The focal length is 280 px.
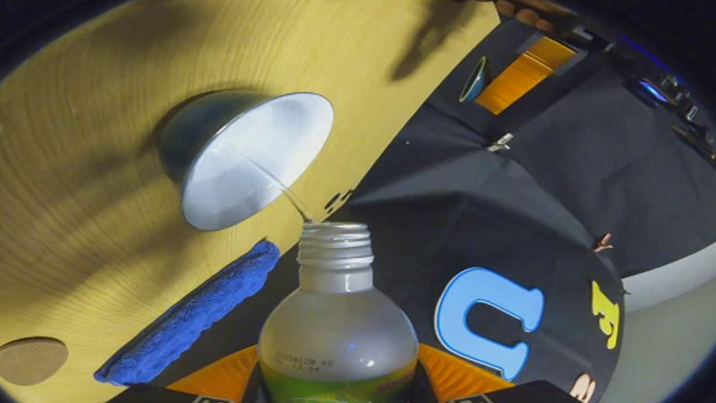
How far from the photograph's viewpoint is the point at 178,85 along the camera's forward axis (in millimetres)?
84

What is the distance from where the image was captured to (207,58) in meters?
0.085

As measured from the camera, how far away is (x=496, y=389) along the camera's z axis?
6.6 centimetres

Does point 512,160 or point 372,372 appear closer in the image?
point 372,372

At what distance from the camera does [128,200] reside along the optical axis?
10.1cm

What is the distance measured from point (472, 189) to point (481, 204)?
4.8 centimetres

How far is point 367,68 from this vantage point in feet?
0.707

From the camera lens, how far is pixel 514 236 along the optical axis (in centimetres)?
58.5

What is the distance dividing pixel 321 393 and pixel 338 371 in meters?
0.013

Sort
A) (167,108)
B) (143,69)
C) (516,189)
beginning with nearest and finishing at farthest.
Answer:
(143,69), (167,108), (516,189)

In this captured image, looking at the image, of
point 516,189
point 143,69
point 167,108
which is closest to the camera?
point 143,69

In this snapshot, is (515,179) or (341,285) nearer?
(341,285)

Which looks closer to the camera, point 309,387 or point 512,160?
point 309,387

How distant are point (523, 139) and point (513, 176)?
12.9 cm

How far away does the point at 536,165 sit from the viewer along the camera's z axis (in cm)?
63.1

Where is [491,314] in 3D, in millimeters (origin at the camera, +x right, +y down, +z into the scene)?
(304, 270, 509)

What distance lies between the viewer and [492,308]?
20.17 inches

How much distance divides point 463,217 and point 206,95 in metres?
0.619

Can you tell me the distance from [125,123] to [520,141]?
802 mm

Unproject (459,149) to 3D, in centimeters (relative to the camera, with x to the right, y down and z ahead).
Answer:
(26.5, -16.1, 67.8)

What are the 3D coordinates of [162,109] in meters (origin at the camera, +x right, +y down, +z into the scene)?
(-0.078, -0.047, 0.086)

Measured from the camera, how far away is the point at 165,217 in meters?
0.139

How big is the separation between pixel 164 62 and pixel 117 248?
0.117 meters
